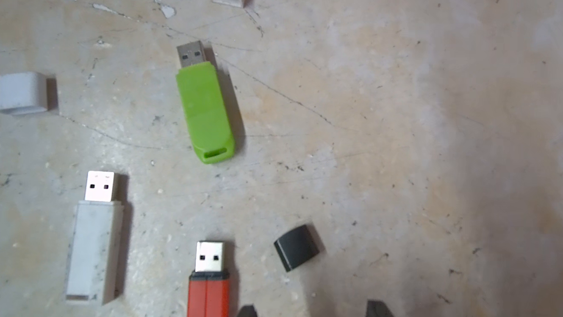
the black cap how wide Around 1.8 centimetres.
How far back from the lens is the black cap? Around 13.2 centimetres.
